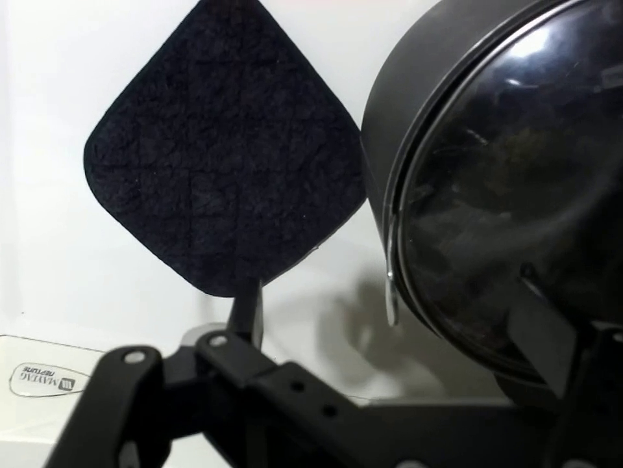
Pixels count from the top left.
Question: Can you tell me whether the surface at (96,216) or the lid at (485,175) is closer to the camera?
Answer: The lid at (485,175).

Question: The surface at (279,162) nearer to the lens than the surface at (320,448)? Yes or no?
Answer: No.

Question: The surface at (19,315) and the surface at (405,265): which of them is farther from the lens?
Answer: The surface at (19,315).

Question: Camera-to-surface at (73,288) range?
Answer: Around 0.361 m.

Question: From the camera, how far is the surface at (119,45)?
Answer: Around 0.273 m.

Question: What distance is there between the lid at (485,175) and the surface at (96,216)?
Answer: Around 0.259 m.

